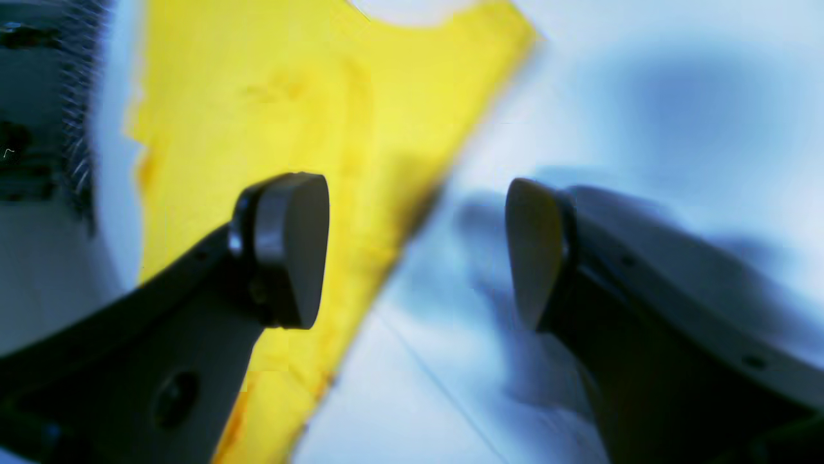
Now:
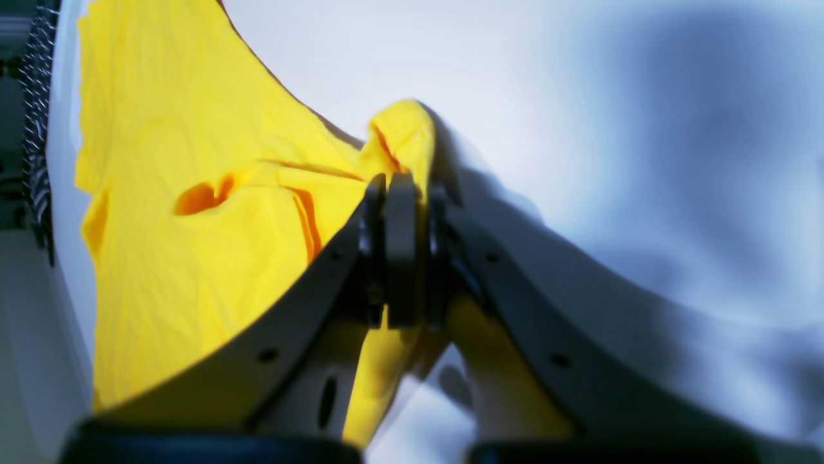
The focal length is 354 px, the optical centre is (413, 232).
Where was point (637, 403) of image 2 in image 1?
on the gripper
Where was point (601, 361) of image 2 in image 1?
on the gripper
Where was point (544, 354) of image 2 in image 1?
on the gripper
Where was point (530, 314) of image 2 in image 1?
on the gripper
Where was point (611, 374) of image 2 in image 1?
on the gripper
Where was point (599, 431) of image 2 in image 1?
on the gripper
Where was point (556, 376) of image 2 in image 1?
on the gripper
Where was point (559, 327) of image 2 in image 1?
on the gripper
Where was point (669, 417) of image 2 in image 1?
on the gripper
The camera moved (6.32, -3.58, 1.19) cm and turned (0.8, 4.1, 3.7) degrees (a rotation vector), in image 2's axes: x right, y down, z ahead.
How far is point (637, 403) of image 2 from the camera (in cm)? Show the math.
Same point in image 1: it moves with the camera, so can't triangulate
Estimated depth ≈ 5.2 cm
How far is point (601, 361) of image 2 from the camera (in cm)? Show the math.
Same point in image 1: it moves with the camera, so can't triangulate
Estimated depth ≈ 5.9 cm
